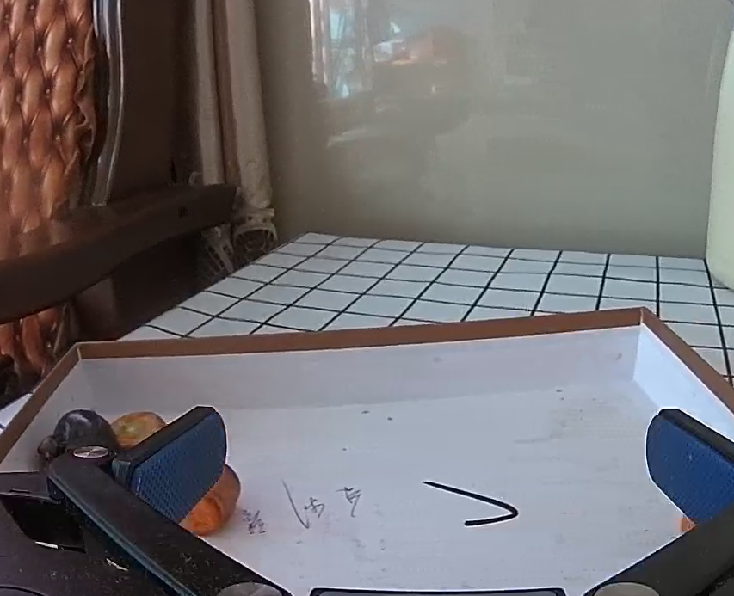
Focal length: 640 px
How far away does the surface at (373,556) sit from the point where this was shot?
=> 24 centimeters.
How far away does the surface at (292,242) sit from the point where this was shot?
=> 68 centimeters.
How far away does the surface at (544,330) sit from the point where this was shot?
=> 34 centimeters.
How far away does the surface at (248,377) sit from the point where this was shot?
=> 35 centimeters.
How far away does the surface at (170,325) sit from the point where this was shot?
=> 49 centimeters.
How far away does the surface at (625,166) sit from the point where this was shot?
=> 57 centimeters.
